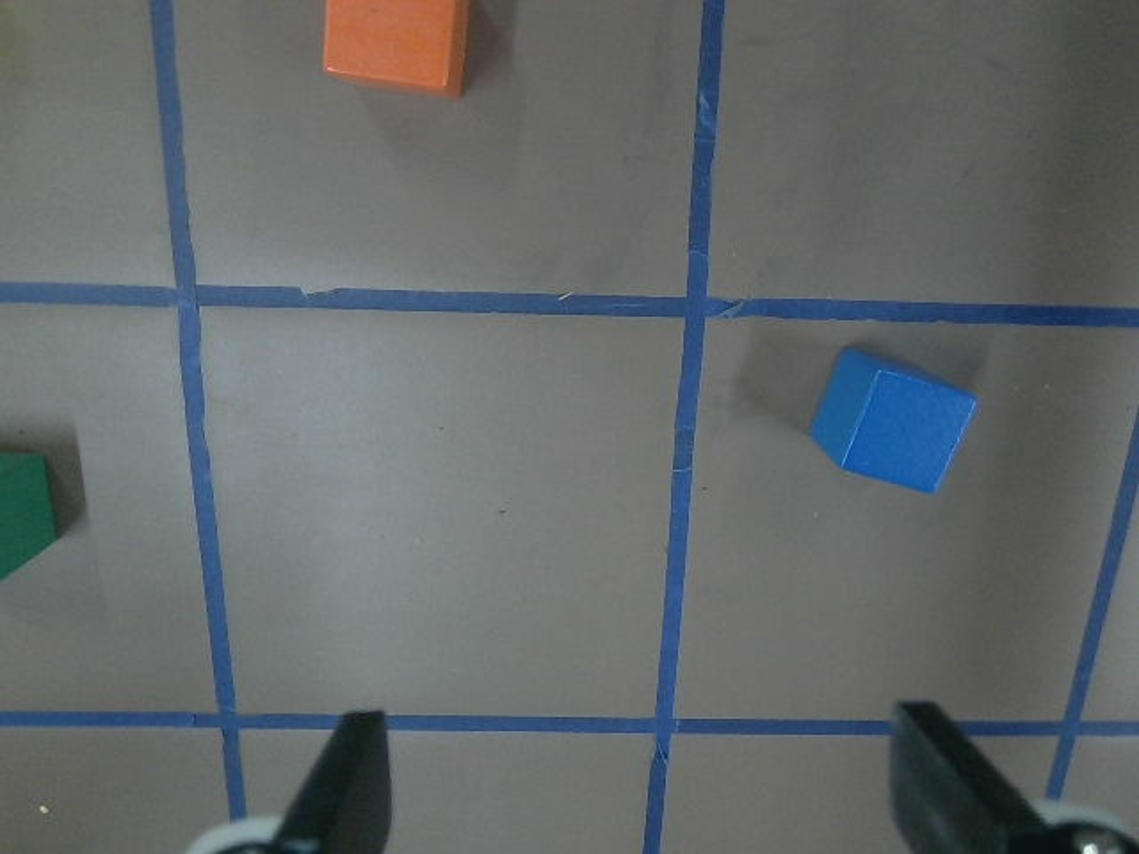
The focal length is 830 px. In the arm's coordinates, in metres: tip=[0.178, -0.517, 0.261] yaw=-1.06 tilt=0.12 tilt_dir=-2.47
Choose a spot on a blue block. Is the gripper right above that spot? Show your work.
Blue block: pixel (892, 422)
Spot straight below the gripper: (586, 424)
Offset right in the picture ≈ 0.134 m
Offset up in the picture ≈ 0.008 m
Picture right, in the arm's axes = (cos(yaw), sin(yaw)) = (cos(-1.06), sin(-1.06)) = (0.489, -0.872)
Picture up, in the arm's axes = (-sin(yaw), cos(yaw)) = (0.872, 0.489)
Move = offset right × picture right + offset up × picture up = 0.134 × (0.489, -0.872) + 0.008 × (0.872, 0.489) = (0.073, -0.113) m
Goal = tip + move = (0.178, -0.517) + (0.073, -0.113) = (0.251, -0.630) m
Distance to move = √(0.073² + (-0.113)²) = 0.135 m
Lined up (within 0.02 m)? 0.135 ≥ 0.02, so no
